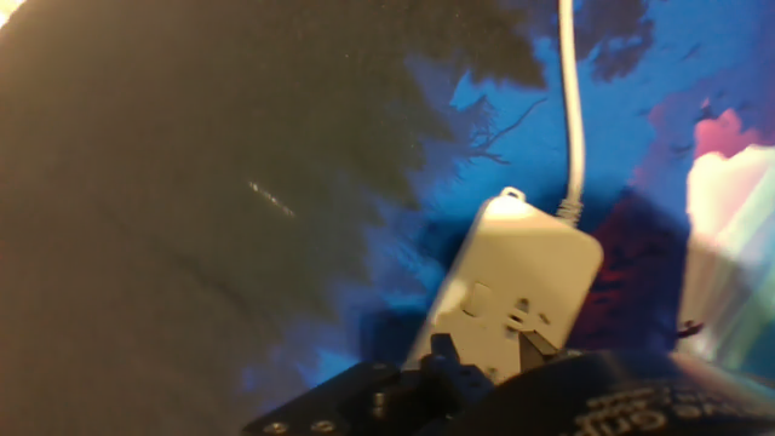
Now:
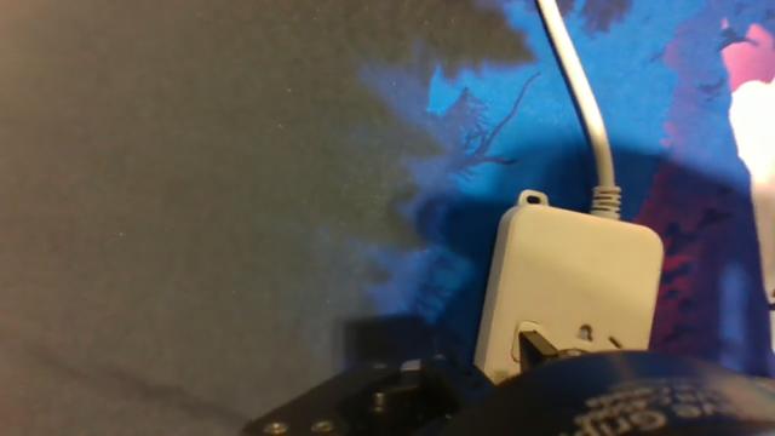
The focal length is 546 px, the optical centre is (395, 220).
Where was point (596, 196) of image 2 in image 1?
[561, 206]
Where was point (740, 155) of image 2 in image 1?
[689, 209]
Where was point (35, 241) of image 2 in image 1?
[119, 117]
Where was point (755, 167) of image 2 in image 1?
[699, 221]
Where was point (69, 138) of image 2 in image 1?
[167, 46]
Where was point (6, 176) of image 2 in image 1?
[110, 60]
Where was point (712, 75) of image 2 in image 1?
[683, 140]
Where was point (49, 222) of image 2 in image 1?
[133, 105]
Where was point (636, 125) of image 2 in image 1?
[611, 162]
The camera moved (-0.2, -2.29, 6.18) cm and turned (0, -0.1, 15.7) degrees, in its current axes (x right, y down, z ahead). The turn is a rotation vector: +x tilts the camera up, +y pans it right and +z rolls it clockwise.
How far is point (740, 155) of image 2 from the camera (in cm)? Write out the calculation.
In image 1: (689, 209)
Lens distortion: small
Without the rotation = (689, 209) rotated by (0, 0.1, -15.7) degrees = (676, 130)
Disparity in x = 676 - 740 = -64 px
Pixels from centre = 676 - 395 = 281 px
Depth = (focal length × move right - pixels from centre × move ahead) / disparity = (546 × (-0.2) - 281 × 6.18) / (-64) = (-109.2 - 1736.58) / (-64) = -1845.78 / (-64) = 28.8 cm
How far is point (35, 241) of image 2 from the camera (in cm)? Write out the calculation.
In image 1: (119, 117)
Lens distortion: small
Without the rotation = (119, 117) rotated by (0, 0.1, -15.7) degrees = (103, 195)
Disparity in x = 103 - 35 = 68 px
Pixels from centre = 103 - 395 = -292 px
Depth = (focal length × move right - pixels from centre × move ahead) / disparity = (546 × (-0.2) - (-292) × 6.18) / 68 = (-109.2 - (-1804.56)) / 68 = 1695.36 / 68 = 24.9 cm
